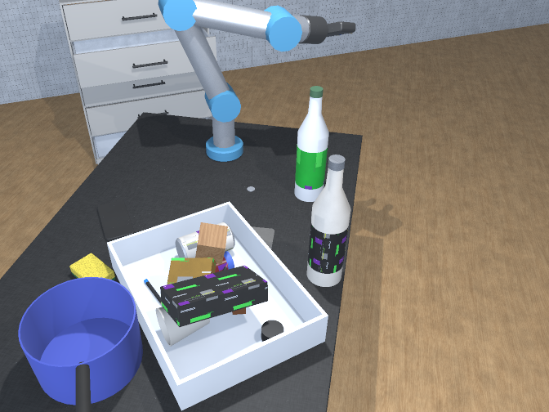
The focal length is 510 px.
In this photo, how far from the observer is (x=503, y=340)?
1.787 m

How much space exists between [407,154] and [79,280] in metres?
2.095

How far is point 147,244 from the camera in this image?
1149 millimetres

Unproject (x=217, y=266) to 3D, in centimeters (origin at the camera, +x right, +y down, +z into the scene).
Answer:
(-12.2, 12.9, 109.4)

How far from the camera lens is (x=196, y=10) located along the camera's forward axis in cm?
122.1

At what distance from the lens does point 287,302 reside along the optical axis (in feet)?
3.511

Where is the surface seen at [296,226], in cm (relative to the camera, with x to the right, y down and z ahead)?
(5.3, 5.2, 127.1)

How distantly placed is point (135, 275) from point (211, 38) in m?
1.468

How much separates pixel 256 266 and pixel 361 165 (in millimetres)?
1590

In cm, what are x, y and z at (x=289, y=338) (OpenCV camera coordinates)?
(2.7, 23.9, 92.8)

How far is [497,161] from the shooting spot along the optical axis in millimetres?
2682

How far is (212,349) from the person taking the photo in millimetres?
972

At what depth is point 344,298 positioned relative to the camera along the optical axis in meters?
1.915

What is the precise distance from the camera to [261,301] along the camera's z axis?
3.188ft

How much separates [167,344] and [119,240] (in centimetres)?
26.3

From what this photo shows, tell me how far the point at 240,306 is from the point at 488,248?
1.528 m

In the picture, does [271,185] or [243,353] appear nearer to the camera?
[243,353]

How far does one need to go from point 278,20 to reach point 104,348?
821mm

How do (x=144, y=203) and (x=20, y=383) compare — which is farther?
(x=144, y=203)

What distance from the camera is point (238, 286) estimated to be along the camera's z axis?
0.948 metres
